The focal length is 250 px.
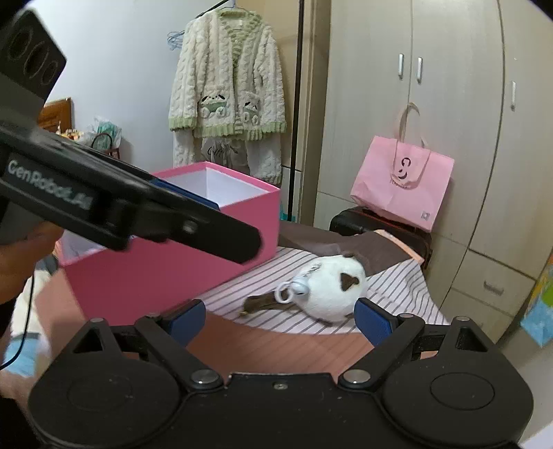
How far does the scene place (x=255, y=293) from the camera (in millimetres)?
323

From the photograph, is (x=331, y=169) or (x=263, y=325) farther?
(x=331, y=169)

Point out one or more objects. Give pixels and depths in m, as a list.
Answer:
- bed cover [397,294]: 0.386 m

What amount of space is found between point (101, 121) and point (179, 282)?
139.2cm

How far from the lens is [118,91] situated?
109.0 cm

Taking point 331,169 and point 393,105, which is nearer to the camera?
point 393,105

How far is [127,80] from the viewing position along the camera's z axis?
3.581ft

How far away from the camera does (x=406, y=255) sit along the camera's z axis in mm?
462

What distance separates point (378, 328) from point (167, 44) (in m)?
1.786

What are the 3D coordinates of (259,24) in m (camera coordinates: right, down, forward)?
(-0.095, -1.027, 0.871)

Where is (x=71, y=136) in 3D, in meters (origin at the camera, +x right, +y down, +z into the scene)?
(-1.062, -0.555, 0.903)

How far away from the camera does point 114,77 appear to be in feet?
3.361

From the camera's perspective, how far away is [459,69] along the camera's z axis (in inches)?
21.38

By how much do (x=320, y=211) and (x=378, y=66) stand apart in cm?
69.0

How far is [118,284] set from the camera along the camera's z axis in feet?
0.711

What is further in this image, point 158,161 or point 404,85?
point 158,161

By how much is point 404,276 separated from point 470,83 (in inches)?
28.47

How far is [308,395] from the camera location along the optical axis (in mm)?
51
